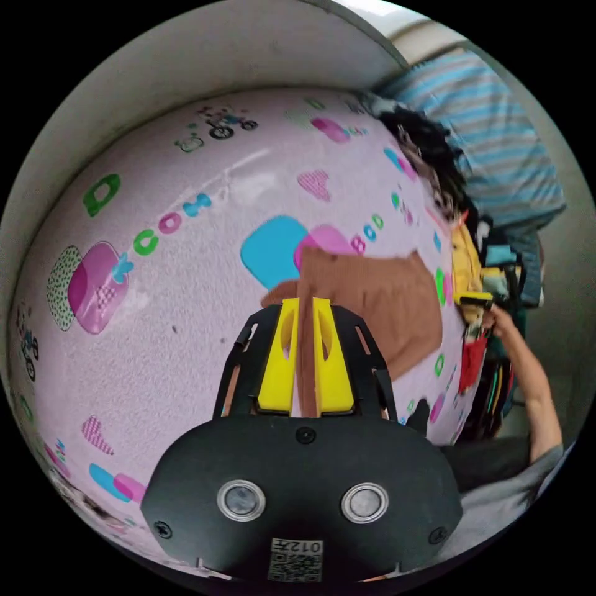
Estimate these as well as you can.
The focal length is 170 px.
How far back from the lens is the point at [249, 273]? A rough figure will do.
25 cm
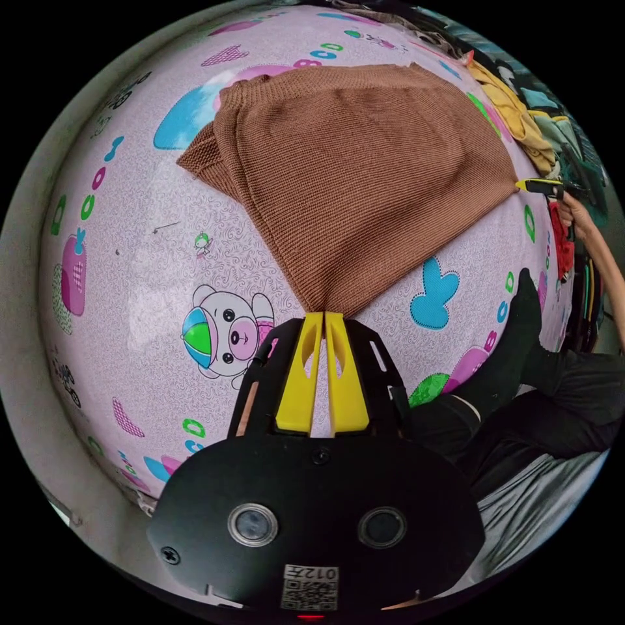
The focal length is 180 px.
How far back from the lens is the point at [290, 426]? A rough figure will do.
6 cm
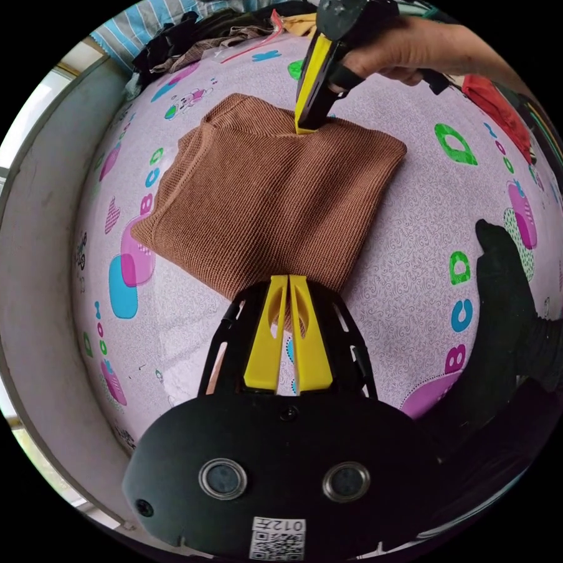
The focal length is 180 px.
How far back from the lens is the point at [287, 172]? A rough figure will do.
15 cm
